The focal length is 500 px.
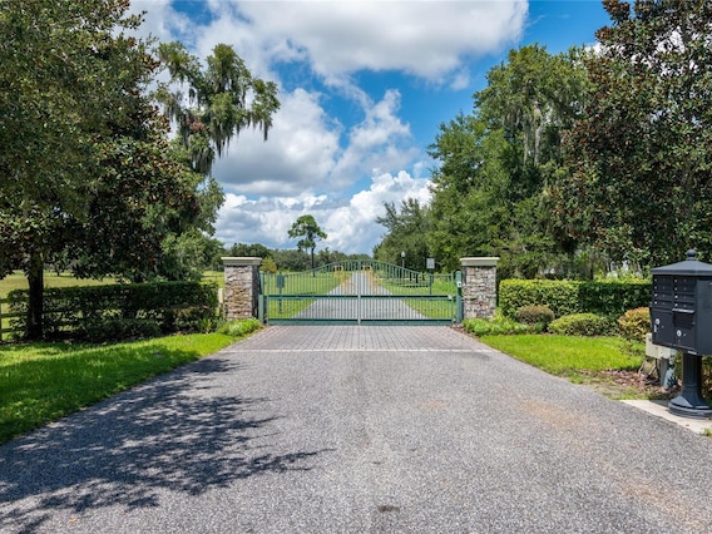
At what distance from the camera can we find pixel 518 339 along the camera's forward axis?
1093 cm

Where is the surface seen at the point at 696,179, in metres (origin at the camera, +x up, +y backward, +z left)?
(1.96, -11.19, -7.65)

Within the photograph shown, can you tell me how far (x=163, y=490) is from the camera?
3.41 meters

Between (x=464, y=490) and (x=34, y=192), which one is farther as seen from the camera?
(x=34, y=192)

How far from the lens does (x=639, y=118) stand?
11.0 metres

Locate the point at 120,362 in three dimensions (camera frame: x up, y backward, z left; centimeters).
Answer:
(-153, -804, 376)

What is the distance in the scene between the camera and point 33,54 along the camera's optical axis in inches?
224

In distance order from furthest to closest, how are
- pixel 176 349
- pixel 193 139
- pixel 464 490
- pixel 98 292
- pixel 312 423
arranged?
pixel 193 139
pixel 98 292
pixel 176 349
pixel 312 423
pixel 464 490

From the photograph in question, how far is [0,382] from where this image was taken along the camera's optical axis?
6685mm

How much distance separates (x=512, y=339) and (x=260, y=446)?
7924 mm

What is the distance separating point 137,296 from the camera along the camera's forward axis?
42.0ft

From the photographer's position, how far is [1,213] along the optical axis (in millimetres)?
10086

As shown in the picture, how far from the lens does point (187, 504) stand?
3200 millimetres

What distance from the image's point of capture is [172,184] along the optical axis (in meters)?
11.7

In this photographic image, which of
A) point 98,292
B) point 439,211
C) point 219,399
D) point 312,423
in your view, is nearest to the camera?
point 312,423

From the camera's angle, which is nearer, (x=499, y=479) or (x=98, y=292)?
(x=499, y=479)

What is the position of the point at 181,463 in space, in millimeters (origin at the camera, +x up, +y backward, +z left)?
(-1538, -3936, 1370)

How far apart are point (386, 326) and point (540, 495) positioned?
413 inches

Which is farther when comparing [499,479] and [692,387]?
[692,387]

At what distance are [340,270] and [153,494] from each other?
11.1 m

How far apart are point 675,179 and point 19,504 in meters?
12.8

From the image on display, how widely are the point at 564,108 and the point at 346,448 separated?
19.6m

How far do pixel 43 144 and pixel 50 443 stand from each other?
3229mm
